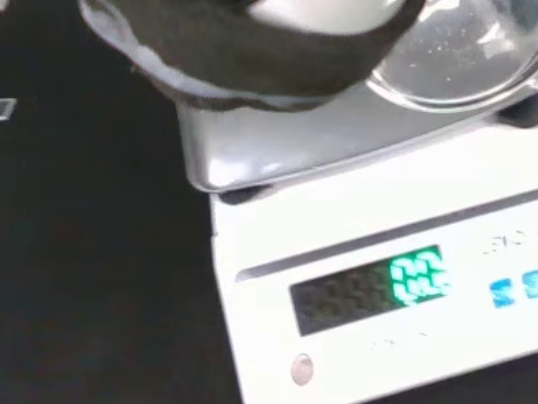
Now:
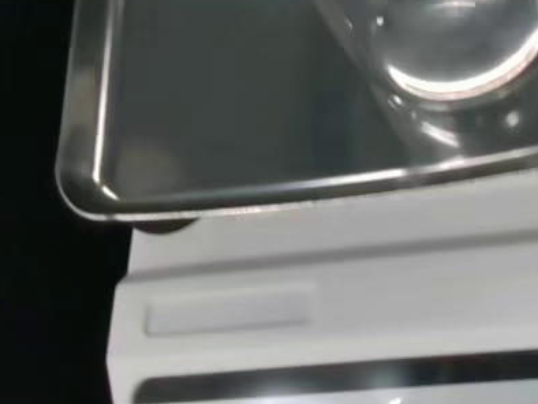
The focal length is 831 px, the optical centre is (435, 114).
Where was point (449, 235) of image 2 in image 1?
[364, 188]
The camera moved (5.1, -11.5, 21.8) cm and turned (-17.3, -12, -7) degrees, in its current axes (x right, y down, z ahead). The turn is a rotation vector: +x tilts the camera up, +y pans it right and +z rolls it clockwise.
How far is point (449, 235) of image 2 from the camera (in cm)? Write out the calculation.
Match in image 1: (364, 188)
Lens distortion: small
Corrected for the turn = (364, 188) rotated by (17.3, 12, 7) degrees = (547, -65)
Shift in y = -65 - 235 = -300 px
Pixels from centre = -65 - 114 = -179 px
Depth = (focal length · move down - pixels from centre · move ahead) / shift = (831 · (-11.5) - (-179) · 21.8) / (-300) = (-9556.5 - (-3902.2)) / (-300) = -5654.3 / (-300) = 18.8 cm
